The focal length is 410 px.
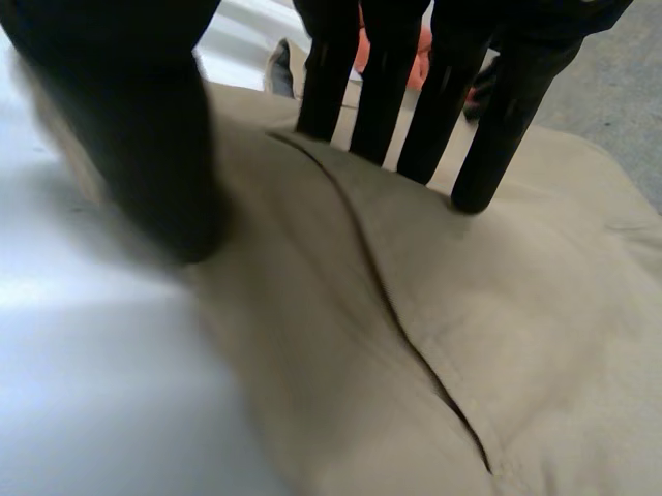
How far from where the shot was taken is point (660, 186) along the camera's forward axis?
2.051ft

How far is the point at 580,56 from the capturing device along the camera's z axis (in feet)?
2.374

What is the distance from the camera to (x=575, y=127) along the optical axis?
28.62 inches

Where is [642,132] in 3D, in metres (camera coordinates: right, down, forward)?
(0.505, -0.179, 0.646)

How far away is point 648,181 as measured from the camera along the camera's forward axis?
25.14 inches

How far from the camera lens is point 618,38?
678 mm

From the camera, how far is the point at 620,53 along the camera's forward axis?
0.674 meters

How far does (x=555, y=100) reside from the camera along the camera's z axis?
2.475 ft

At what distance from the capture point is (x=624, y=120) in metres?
0.667

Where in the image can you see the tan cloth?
[497,300]

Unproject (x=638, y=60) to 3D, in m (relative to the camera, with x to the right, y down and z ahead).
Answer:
(0.504, -0.299, 0.654)
